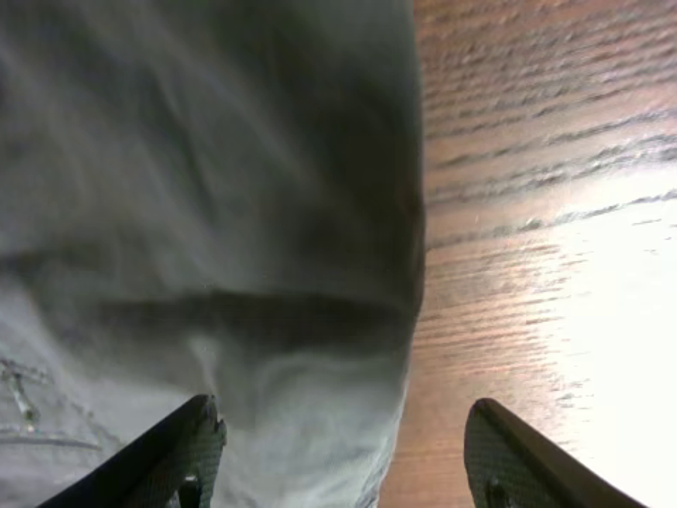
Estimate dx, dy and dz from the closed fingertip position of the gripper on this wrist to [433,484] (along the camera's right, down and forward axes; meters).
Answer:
(0.031, 0.042, 0.057)

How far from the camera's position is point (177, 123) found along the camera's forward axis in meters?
0.099

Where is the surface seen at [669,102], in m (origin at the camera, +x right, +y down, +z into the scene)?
(0.064, -0.029, 0.087)

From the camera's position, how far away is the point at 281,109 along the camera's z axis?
0.096 metres

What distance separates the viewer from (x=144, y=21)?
90 mm

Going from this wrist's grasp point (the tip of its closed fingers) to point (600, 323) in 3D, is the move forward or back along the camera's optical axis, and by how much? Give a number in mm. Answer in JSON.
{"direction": "forward", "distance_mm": 19}

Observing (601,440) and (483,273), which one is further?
(601,440)

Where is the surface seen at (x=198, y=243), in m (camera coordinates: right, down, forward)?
(-0.034, -0.003, 0.110)

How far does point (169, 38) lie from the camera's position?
0.091 metres

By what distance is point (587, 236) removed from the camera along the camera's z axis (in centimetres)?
10.3

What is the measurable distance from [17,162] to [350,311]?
0.280ft

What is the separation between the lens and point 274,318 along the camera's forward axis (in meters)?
0.114

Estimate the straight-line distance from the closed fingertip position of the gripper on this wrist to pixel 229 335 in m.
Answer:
0.038

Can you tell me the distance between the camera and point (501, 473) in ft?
0.249

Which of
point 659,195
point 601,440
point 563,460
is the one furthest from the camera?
point 601,440

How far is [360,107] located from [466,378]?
79 millimetres

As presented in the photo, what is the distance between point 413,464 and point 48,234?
0.125 meters

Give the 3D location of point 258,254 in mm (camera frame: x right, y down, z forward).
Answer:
(-19, 0, 110)

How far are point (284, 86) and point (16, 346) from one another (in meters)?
0.103

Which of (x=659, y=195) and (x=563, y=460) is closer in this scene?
(x=563, y=460)

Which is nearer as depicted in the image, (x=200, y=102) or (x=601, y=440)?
(x=200, y=102)

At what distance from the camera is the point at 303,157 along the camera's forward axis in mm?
101

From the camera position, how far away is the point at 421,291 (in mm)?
114

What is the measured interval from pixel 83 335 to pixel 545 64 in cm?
12.6

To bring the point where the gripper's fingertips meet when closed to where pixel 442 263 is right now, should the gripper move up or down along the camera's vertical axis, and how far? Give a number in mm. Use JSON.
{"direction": "up", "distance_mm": 32}

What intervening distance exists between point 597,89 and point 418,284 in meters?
0.056

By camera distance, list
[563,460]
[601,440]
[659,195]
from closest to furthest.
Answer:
[563,460]
[659,195]
[601,440]
